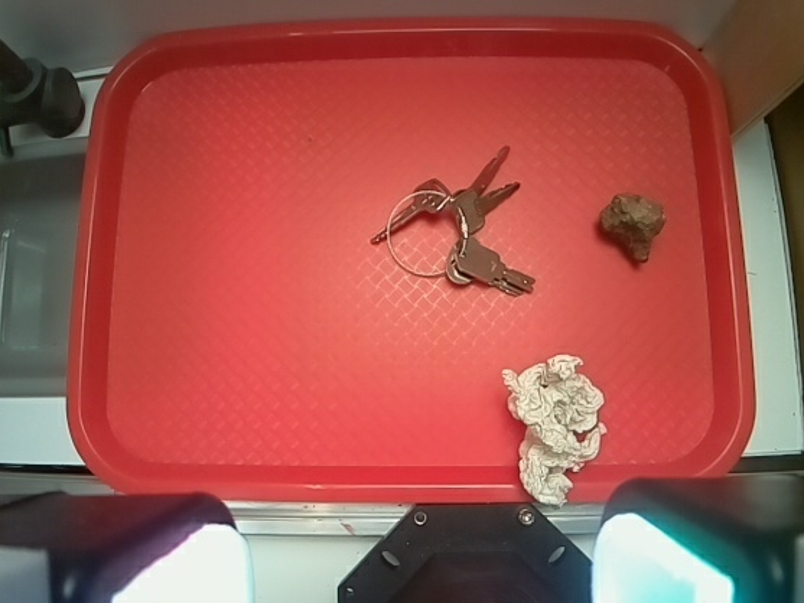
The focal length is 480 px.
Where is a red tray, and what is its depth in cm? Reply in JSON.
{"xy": [400, 482], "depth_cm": 27.0}
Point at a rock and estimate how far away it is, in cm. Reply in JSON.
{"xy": [631, 221], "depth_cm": 27.9}
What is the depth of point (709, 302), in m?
0.288
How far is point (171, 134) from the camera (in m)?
0.310
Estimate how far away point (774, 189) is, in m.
0.304
